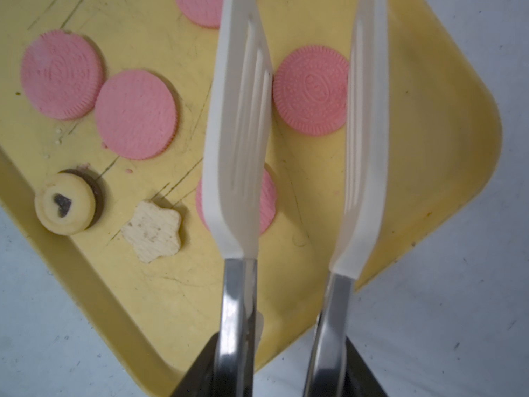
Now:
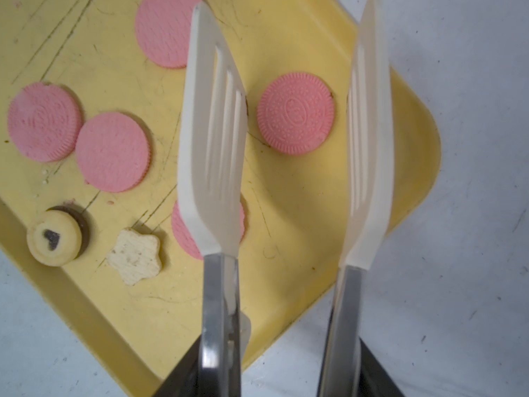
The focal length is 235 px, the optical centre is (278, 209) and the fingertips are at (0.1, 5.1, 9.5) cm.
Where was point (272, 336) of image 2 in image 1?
[298, 331]
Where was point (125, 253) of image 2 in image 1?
[142, 227]
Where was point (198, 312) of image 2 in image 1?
[216, 300]
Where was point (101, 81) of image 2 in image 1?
[128, 35]
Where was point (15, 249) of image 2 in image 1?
[21, 212]
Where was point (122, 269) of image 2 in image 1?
[138, 244]
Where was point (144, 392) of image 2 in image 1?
[154, 381]
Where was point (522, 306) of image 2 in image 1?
out of view
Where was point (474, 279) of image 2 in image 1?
[518, 286]
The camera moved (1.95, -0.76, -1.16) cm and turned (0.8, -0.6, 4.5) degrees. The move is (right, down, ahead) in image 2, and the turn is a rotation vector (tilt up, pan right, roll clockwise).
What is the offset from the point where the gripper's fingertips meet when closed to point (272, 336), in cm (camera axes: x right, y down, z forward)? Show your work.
In image 1: (298, 331)
Lens distortion: small
With the camera's turn undone = (298, 331) rotated by (-0.8, 0.6, -4.5) degrees = (310, 333)
Parallax in x = 310 - 272 = 38 px
Pixels from centre = 310 - 278 = 32 px
Depth = (focal length * move right - pixels from centre * move ahead) / parallax = (235 * 1.95 - 32 * (-1.16)) / 38 = (458.25 - (-37.12)) / 38 = 495.37 / 38 = 13.0 cm
Right of the camera ~ -0.3 cm
Down from the camera ~ 6.6 cm
Offset = (right, down, depth) - fingertips = (-0.3, 6.6, 13.0) - (0.1, 5.1, 9.5) = (-0.4, 1.5, 3.5) cm
Is that point where the fingertips would close? no
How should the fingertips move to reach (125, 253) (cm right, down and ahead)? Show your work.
In image 1: (142, 227)
Lens distortion: small
With the camera's turn undone = (142, 227) rotated by (-0.8, 0.6, -4.5) degrees = (147, 241)
Parallax in x = 147 - 125 = 22 px
Pixels from centre = 147 - 278 = -131 px
Depth = (focal length * move right - pixels from centre * move ahead) / parallax = (235 * 1.95 - (-131) * (-1.16)) / 22 = (458.25 - 151.96) / 22 = 306.29 / 22 = 13.9 cm
Right of the camera ~ -9.0 cm
Down from the camera ~ 2.4 cm
Offset = (right, down, depth) - fingertips = (-9.0, 2.4, 13.9) - (0.1, 5.1, 9.5) = (-9.1, -2.7, 4.4) cm
Is that point where the fingertips would close? no
